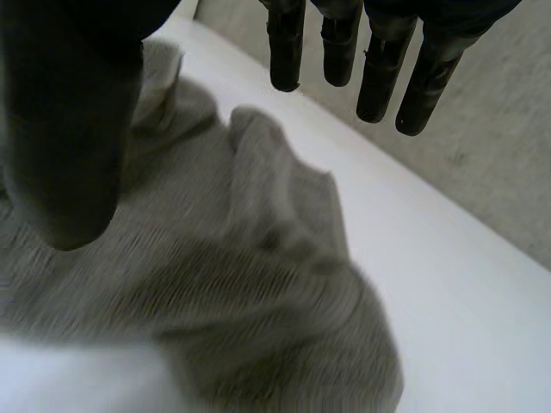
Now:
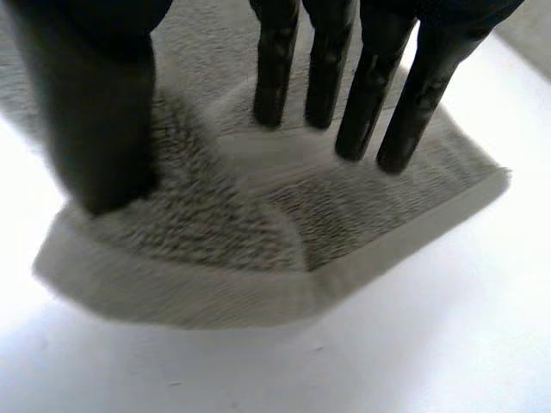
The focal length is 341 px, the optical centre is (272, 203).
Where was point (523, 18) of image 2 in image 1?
[411, 150]
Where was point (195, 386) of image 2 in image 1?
out of view
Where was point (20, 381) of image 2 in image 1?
out of view
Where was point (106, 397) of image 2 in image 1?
out of view
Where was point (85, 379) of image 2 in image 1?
out of view
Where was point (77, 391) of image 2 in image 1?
out of view
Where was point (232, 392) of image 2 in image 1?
out of view
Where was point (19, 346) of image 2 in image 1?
out of view
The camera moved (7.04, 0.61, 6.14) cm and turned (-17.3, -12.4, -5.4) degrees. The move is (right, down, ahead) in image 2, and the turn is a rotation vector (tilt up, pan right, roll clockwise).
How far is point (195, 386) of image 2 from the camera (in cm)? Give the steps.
Match in image 1: out of view, so can't triangulate
Depth by eye ≈ 12.9 cm
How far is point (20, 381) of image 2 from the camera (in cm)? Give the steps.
Match in image 1: out of view, so can't triangulate
Depth by eye ≈ 11.3 cm
